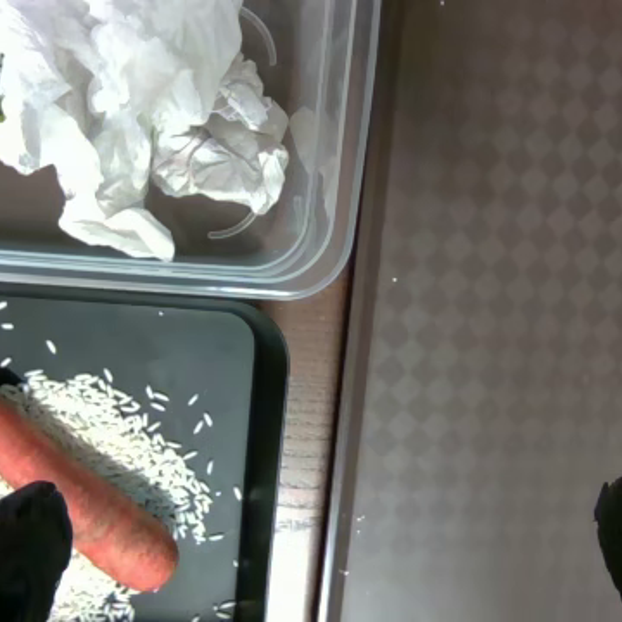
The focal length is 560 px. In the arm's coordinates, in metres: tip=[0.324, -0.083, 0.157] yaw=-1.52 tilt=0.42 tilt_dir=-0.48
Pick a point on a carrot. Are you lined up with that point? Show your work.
Carrot: pixel (123, 538)
Going straight down, the gripper lands at: (246, 351)
Offset right in the picture ≈ -0.051 m
Offset up in the picture ≈ -0.072 m
Picture right, in the arm's axes = (cos(yaw), sin(yaw)) = (cos(-1.52), sin(-1.52)) = (0.051, -0.999)
Picture up, in the arm's axes = (-sin(yaw), cos(yaw)) = (0.999, 0.051)
Move = offset right · picture right + offset up · picture up = -0.051 · (0.051, -0.999) + (-0.072) · (0.999, 0.051) = (-0.075, 0.047) m
Goal = tip + move = (0.324, -0.083) + (-0.075, 0.047) = (0.249, -0.036) m
Distance to move = √((-0.075)² + 0.047²) = 0.089 m
Lined up (within 0.02 m)? 0.089 ≥ 0.02, so no
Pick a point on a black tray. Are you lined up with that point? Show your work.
Black tray: pixel (192, 346)
Going straight down, the gripper lands at: (246, 351)
Offset right in the picture ≈ -0.023 m
Offset up in the picture ≈ 0.002 m
Picture right, in the arm's axes = (cos(yaw), sin(yaw)) = (cos(-1.52), sin(-1.52)) = (0.051, -0.999)
Picture up, in the arm's axes = (-sin(yaw), cos(yaw)) = (0.999, 0.051)
Move = offset right · picture right + offset up · picture up = -0.023 · (0.051, -0.999) + 0.002 · (0.999, 0.051) = (0.001, 0.023) m
Goal = tip + move = (0.324, -0.083) + (0.001, 0.023) = (0.325, -0.060) m
Distance to move = √(0.001² + 0.023²) = 0.023 m
Lined up (within 0.02 m)? 0.023 ≥ 0.02, so no
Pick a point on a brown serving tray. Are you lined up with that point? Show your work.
Brown serving tray: pixel (619, 251)
Going straight down, the gripper lands at: (246, 351)
Offset right in the picture ≈ 0.190 m
Offset up in the picture ≈ 0.047 m
Picture right, in the arm's axes = (cos(yaw), sin(yaw)) = (cos(-1.52), sin(-1.52)) = (0.051, -0.999)
Picture up, in the arm's axes = (-sin(yaw), cos(yaw)) = (0.999, 0.051)
Move = offset right · picture right + offset up · picture up = 0.190 · (0.051, -0.999) + 0.047 · (0.999, 0.051) = (0.057, -0.187) m
Goal = tip + move = (0.324, -0.083) + (0.057, -0.187) = (0.381, -0.270) m
Distance to move = √(0.057² + (-0.187)²) = 0.195 m
Lined up (within 0.02 m)? 0.195 ≥ 0.02, so no
